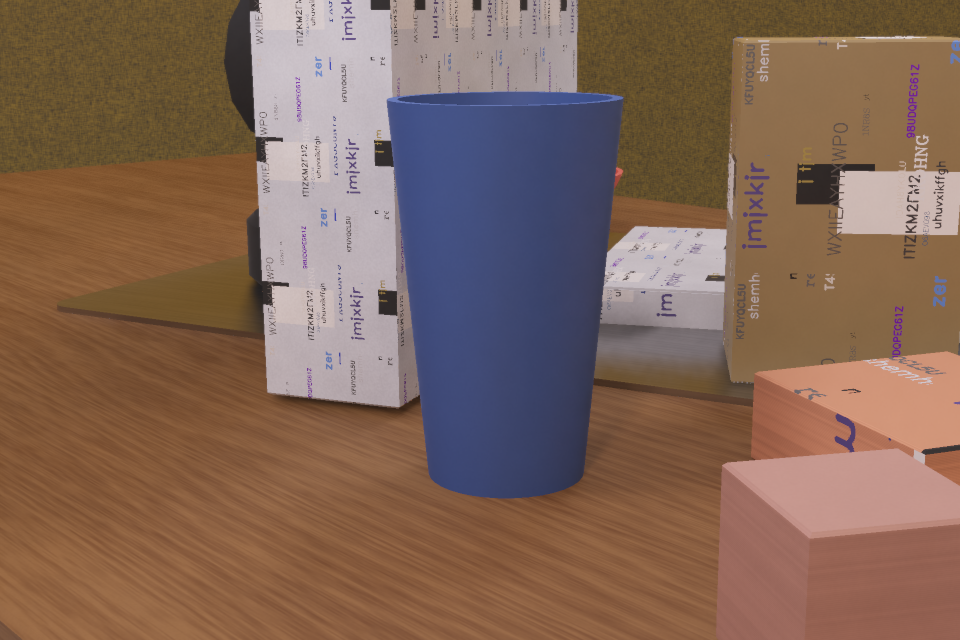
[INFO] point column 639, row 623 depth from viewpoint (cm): 30
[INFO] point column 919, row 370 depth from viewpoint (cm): 40
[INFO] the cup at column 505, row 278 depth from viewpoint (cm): 35
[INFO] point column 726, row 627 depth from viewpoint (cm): 28
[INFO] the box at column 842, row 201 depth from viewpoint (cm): 46
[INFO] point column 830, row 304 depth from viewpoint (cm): 47
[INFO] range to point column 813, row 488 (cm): 26
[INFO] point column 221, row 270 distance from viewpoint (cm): 70
